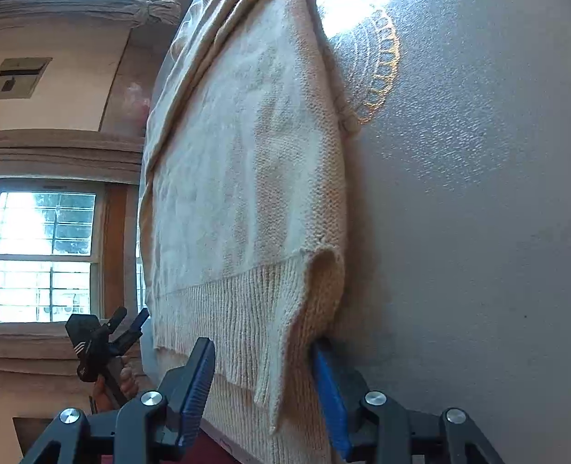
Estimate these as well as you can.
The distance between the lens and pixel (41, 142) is 126.6 centimeters.
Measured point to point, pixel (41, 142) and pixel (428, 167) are 209.6 centimeters apart.
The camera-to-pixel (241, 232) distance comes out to 19.3 centimeters.
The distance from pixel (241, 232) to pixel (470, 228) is 14.7 centimeters.
